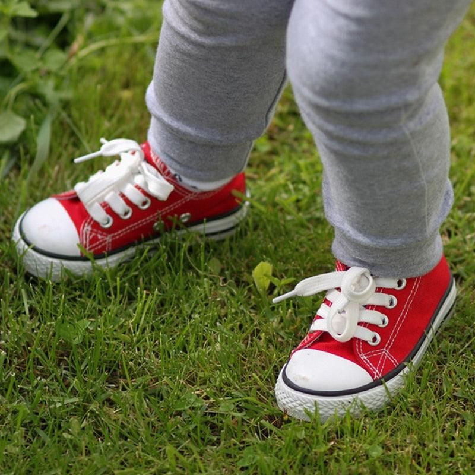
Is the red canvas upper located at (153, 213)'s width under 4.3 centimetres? no
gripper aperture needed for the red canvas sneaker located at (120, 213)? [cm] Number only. 7.3
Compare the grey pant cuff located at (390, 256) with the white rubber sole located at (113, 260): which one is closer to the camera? grey pant cuff
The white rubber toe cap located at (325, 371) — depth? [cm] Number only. 64.2
